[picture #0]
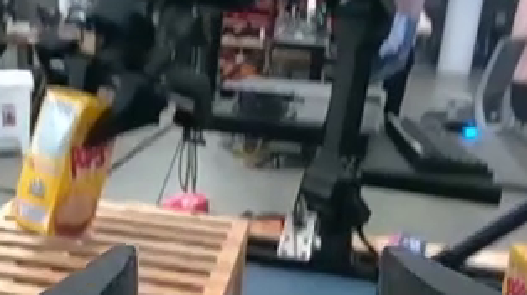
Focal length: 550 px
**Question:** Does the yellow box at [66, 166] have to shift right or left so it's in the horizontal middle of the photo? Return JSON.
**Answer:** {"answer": "right"}

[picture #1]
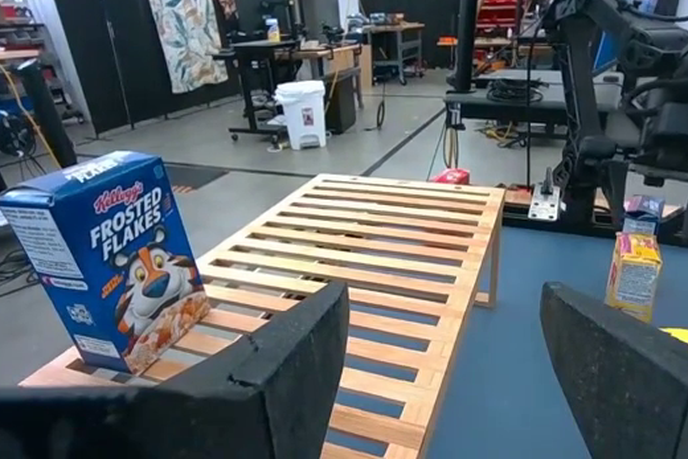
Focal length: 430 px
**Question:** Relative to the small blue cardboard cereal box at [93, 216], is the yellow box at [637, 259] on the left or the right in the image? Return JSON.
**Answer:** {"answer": "right"}

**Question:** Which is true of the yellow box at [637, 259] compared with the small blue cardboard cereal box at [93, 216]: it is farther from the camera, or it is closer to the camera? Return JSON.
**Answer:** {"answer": "farther"}

